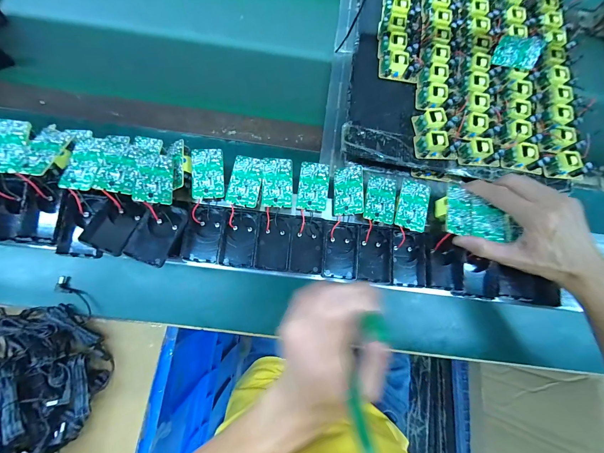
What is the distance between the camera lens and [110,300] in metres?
0.369

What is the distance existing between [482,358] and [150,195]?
0.509 m

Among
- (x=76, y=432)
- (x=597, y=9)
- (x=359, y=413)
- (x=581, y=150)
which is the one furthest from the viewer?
(x=597, y=9)

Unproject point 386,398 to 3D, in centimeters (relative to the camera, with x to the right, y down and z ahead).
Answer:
(15.4, 31.2, 47.0)

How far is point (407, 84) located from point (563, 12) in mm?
314

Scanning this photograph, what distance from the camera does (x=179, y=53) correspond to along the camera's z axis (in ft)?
1.618

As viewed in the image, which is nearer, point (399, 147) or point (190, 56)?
point (399, 147)

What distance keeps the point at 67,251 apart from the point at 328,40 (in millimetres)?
519

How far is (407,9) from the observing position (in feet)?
1.395

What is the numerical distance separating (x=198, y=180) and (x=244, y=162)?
0.196ft

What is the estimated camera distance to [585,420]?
43.5cm

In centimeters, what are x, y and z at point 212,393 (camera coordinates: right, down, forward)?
(-23.2, 43.5, 67.1)

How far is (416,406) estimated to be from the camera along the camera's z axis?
77.5cm

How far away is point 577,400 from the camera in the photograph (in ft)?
1.466

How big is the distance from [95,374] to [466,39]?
75.9 cm

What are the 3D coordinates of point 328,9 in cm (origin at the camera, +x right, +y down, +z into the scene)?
(5.0, -41.3, 49.2)

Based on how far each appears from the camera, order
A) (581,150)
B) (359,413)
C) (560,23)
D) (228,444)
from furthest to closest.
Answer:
1. (560,23)
2. (581,150)
3. (228,444)
4. (359,413)

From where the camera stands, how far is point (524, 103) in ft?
1.305

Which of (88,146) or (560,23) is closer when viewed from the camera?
(88,146)

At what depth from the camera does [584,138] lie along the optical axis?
394mm

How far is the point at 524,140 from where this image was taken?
1.295 feet

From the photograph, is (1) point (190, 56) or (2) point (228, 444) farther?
(1) point (190, 56)

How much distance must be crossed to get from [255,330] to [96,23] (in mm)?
617
